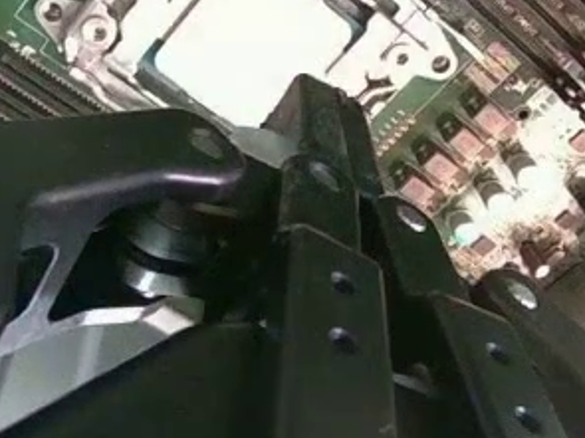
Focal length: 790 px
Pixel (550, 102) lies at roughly 0.240 m from the camera.
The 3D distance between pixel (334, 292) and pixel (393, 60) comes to 0.142 m.
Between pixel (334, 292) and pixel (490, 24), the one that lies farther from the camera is pixel (490, 24).
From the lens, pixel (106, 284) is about 0.108 m away.
